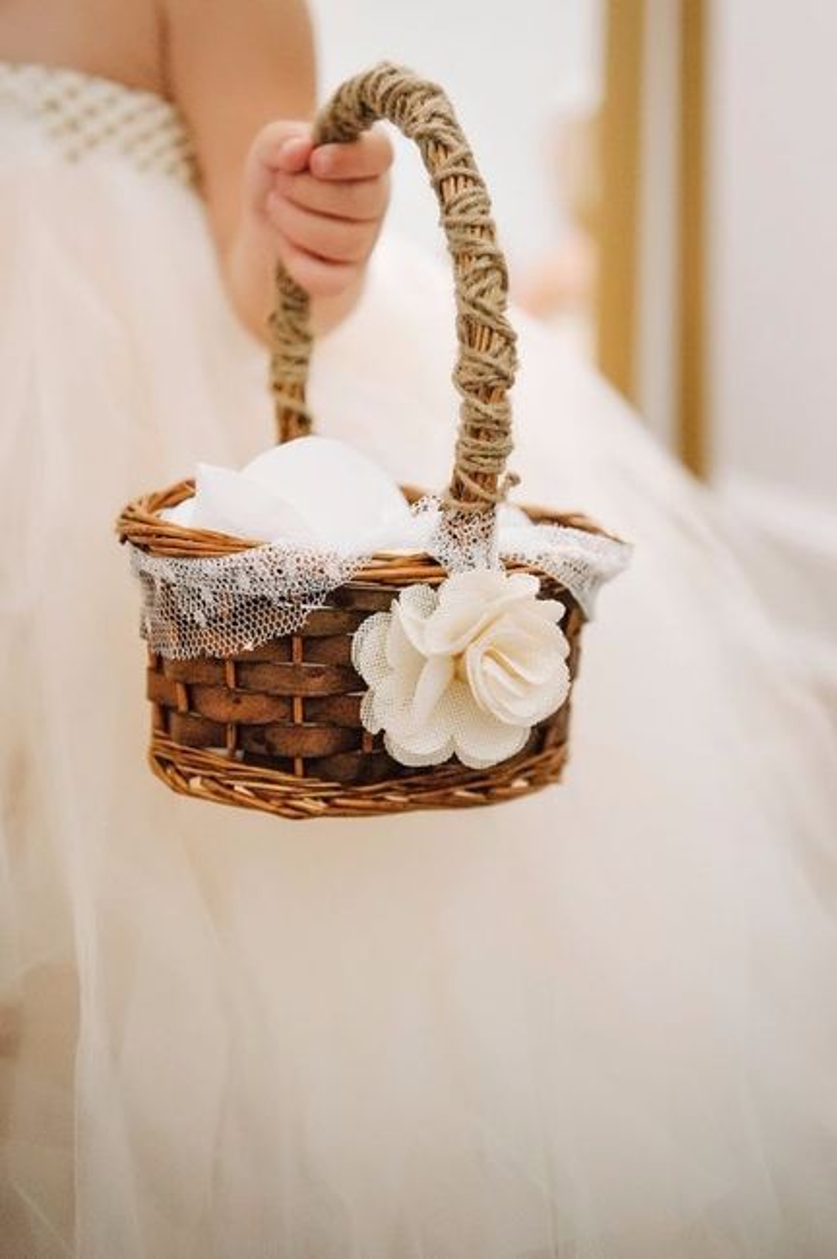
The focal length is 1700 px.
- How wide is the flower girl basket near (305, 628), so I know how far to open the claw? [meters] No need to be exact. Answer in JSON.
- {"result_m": 0.16}
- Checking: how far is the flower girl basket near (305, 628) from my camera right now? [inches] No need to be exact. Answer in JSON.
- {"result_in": 23}
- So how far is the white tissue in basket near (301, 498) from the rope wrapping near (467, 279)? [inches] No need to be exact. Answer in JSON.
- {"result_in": 4}
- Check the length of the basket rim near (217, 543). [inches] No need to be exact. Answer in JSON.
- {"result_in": 7}
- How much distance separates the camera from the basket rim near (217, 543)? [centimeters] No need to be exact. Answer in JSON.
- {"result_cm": 58}
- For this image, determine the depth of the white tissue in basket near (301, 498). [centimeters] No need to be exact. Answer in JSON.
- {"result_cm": 62}
